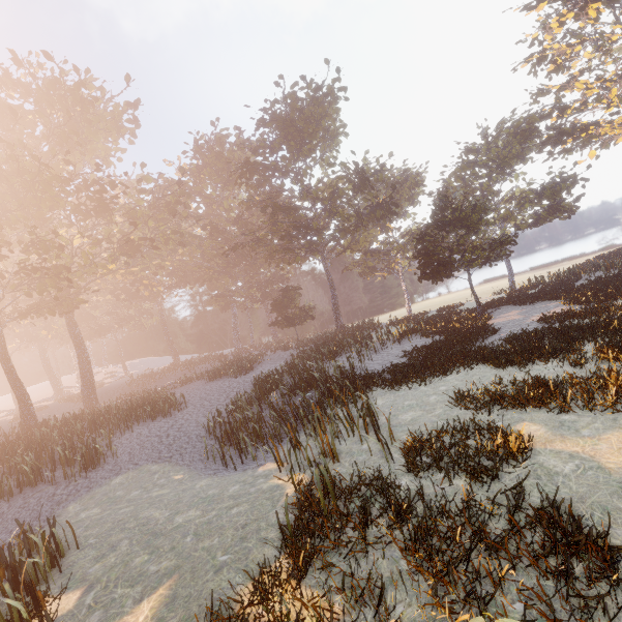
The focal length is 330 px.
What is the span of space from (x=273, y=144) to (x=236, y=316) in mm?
30276

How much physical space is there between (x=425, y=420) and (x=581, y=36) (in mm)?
45837

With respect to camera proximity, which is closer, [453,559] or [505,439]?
[453,559]

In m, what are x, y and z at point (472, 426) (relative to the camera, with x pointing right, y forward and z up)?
(4.04, 8.38, -2.91)

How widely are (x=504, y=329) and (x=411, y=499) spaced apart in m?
14.8

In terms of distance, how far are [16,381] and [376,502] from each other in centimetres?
2867

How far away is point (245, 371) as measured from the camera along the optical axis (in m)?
34.0

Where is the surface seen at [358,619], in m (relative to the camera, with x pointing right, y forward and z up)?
(0.64, 4.43, -4.15)

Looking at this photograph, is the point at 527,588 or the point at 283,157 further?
the point at 283,157

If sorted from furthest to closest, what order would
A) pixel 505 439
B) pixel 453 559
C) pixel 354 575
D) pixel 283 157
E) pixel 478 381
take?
pixel 283 157 > pixel 478 381 > pixel 505 439 > pixel 354 575 > pixel 453 559

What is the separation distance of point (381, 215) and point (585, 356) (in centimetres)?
2540

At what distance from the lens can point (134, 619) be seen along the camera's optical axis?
18.0ft

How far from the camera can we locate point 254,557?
6171 mm

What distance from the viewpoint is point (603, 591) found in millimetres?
3966

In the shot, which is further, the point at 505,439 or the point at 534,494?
the point at 505,439

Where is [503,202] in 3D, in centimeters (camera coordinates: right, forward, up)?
(2590, 4547, 1465)

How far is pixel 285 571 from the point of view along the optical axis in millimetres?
5127

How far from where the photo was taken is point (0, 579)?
266 inches

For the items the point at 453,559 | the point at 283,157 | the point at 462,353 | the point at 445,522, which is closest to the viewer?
the point at 453,559

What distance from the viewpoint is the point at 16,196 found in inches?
935

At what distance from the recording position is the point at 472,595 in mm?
4340

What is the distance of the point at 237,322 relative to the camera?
56.1 m

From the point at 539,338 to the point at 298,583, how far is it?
14301mm
